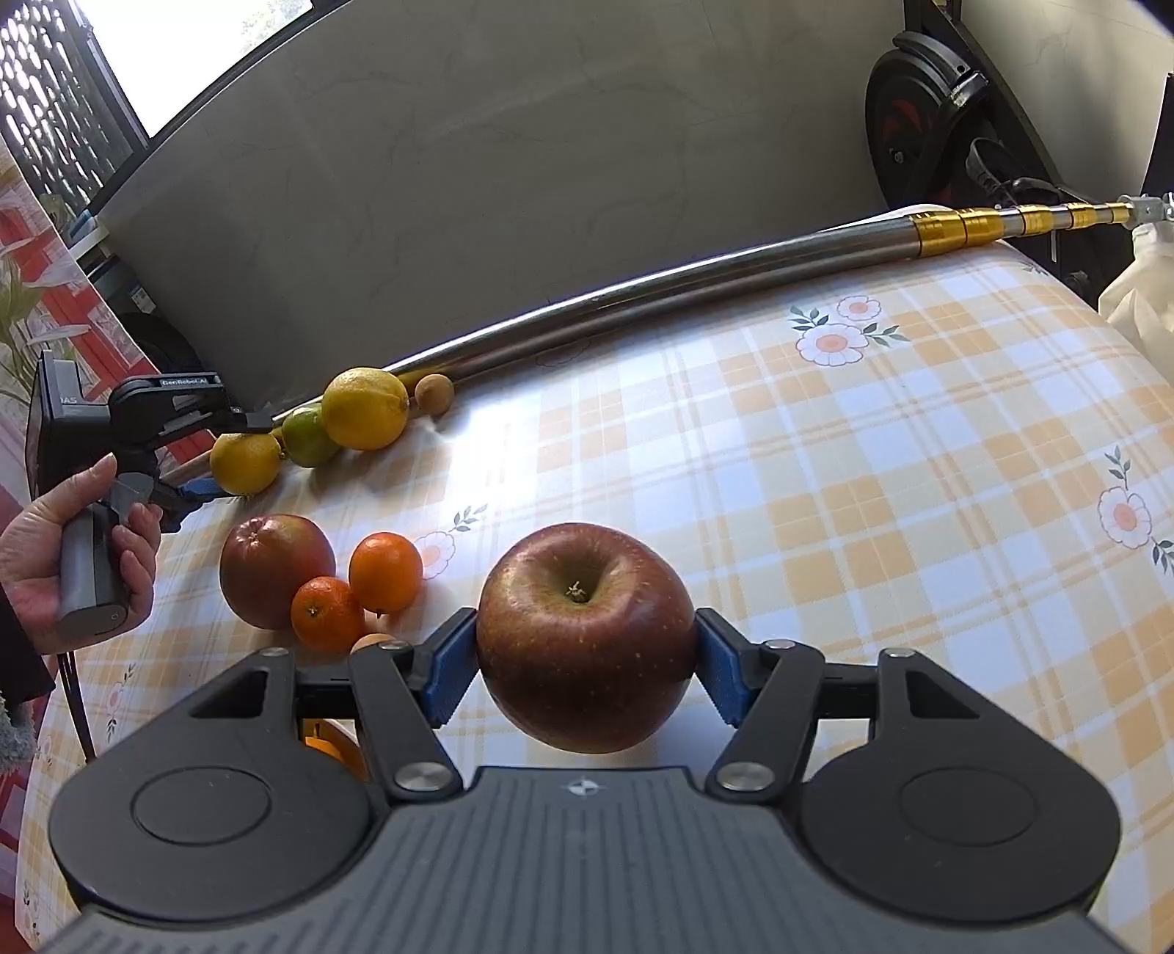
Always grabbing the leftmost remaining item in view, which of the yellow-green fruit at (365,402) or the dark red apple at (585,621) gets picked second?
the dark red apple
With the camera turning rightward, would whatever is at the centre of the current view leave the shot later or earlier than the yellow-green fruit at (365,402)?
later
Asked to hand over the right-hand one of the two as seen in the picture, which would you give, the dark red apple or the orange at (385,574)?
the dark red apple
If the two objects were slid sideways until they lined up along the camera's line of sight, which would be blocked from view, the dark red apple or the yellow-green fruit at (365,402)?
the yellow-green fruit
